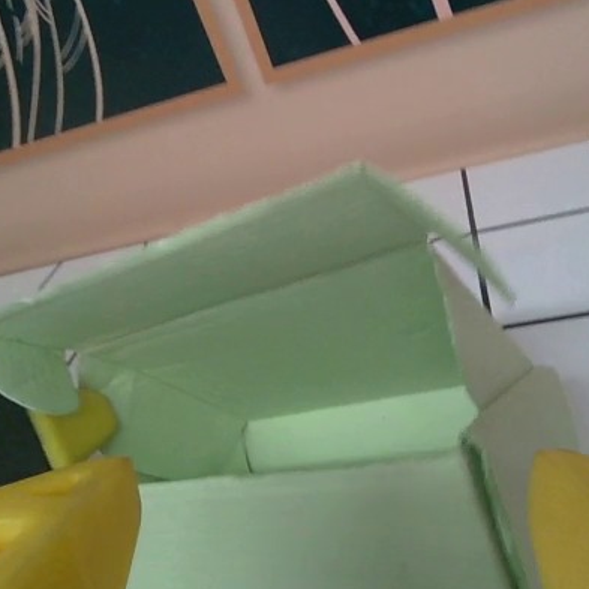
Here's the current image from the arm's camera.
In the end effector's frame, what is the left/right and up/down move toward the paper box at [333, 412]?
4 millimetres to the right / 99 millimetres down.
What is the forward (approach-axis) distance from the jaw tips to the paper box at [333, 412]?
135 millimetres.
